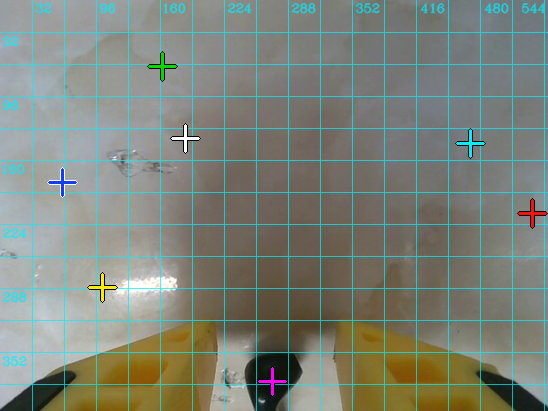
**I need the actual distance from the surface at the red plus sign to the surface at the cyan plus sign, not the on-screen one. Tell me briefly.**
~2.5 cm

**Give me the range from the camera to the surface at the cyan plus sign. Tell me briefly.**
About 8.0 cm from the camera.

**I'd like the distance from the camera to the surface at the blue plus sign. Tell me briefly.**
Somewhere near 8.9 cm.

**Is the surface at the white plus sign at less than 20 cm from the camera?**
Yes.

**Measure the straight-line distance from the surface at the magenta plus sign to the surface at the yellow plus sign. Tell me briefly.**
Around 5.6 cm.

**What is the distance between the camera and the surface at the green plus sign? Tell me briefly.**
Looks like 7.9 cm.

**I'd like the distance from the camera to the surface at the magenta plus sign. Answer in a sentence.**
I'd estimate 9.3 cm.

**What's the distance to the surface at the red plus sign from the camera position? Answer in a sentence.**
It's 8.4 cm away.

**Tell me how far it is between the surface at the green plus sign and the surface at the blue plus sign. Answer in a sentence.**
It's about 4.2 cm.

